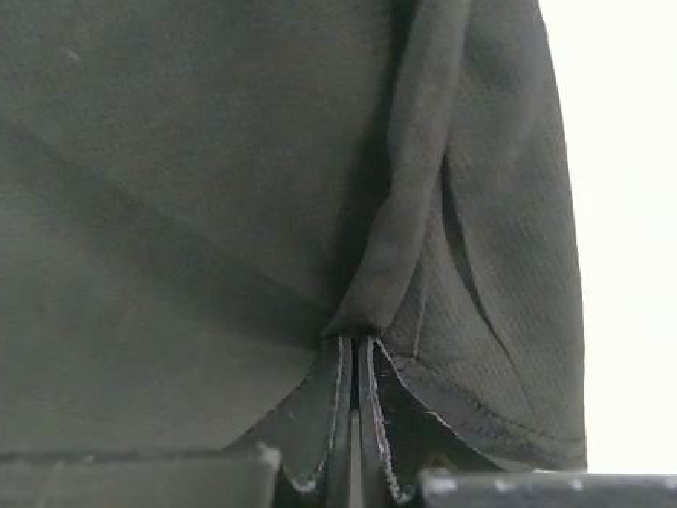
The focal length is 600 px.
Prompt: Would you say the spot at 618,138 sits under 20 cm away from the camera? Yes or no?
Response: Yes

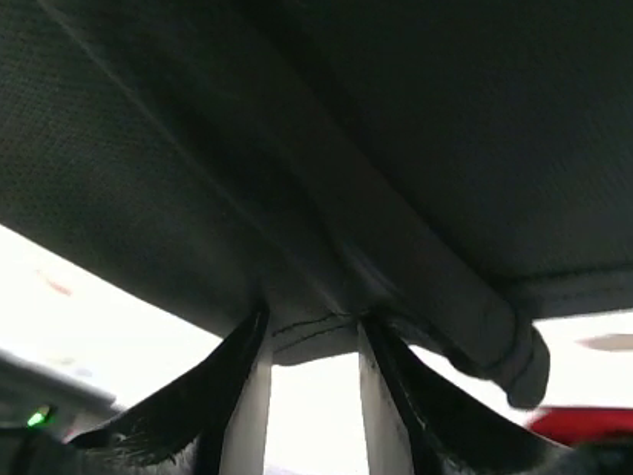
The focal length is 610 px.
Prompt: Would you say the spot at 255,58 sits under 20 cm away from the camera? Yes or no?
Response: Yes

